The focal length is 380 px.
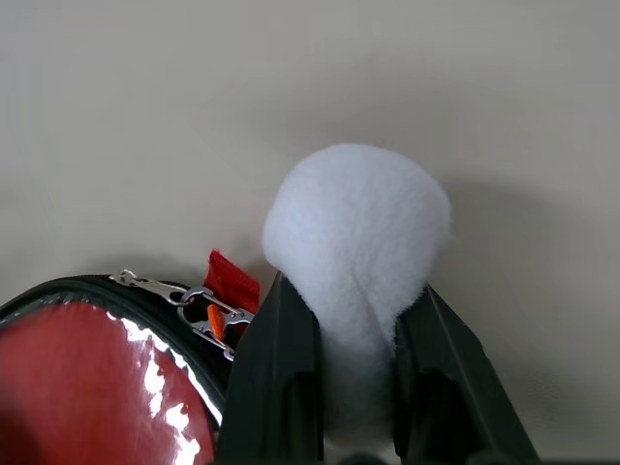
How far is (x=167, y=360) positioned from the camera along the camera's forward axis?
109 millimetres

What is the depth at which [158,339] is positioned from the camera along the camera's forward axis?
0.360ft

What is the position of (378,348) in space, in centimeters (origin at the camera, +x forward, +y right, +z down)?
(6.4, 1.2, 2.0)

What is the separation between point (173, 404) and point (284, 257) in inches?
2.60

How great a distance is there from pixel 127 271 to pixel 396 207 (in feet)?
0.333

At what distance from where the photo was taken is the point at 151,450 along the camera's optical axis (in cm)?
10.9

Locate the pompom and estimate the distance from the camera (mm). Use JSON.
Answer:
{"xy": [357, 233], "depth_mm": 66}

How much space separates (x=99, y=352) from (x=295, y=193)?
8.4 centimetres

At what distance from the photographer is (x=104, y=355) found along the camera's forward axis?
0.112 metres

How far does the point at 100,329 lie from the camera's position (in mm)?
113

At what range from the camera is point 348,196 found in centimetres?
6.8

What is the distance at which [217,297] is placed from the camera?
118 millimetres

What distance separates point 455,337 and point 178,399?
81 millimetres

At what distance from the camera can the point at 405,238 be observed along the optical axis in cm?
6.7

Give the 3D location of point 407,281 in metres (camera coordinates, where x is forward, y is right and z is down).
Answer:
(0.066, 0.018, 0.008)
